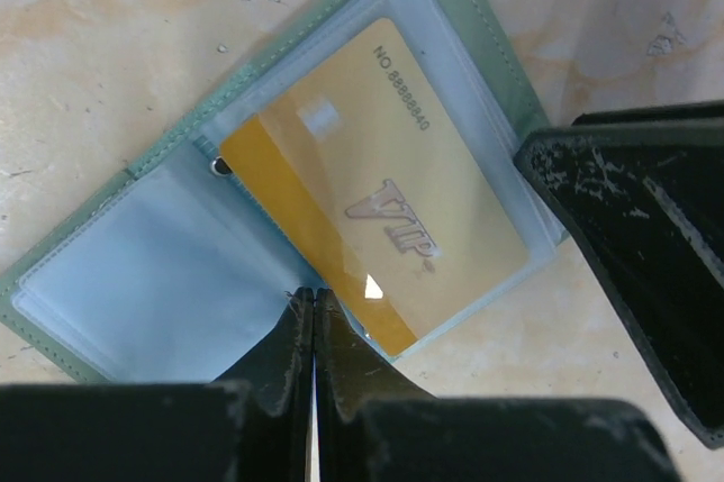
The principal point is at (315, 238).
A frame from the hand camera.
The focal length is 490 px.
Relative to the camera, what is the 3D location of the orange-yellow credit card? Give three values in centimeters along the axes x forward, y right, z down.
[13.5, 1.0, -2.2]
